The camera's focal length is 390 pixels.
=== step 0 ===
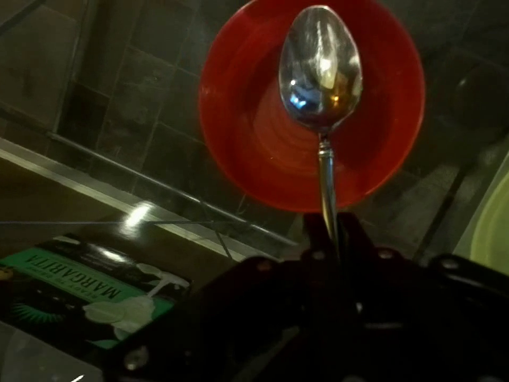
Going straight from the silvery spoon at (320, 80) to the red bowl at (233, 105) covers 0.089 m.
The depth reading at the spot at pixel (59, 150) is 1.171 m.
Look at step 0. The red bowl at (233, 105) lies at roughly 0.246 m from the camera.
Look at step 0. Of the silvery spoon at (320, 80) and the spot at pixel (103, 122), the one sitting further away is the spot at pixel (103, 122).
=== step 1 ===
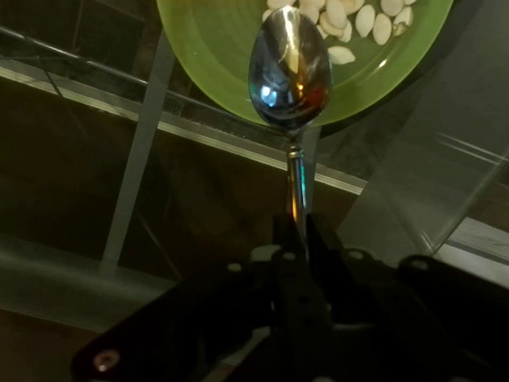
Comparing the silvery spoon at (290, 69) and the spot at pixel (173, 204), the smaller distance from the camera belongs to the silvery spoon at (290, 69).
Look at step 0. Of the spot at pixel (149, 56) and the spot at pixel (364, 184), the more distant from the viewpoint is the spot at pixel (149, 56).
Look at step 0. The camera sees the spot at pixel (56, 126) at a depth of 1.157 m.
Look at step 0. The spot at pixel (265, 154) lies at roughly 0.257 m from the camera.
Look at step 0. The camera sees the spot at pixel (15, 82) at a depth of 1.151 m.
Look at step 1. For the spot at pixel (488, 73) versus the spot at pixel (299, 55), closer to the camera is the spot at pixel (299, 55).
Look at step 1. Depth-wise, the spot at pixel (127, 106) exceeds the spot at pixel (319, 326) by 0.922 m.
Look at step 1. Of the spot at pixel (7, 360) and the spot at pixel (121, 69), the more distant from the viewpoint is the spot at pixel (121, 69).
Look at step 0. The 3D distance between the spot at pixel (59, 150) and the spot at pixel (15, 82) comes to 0.228 m.
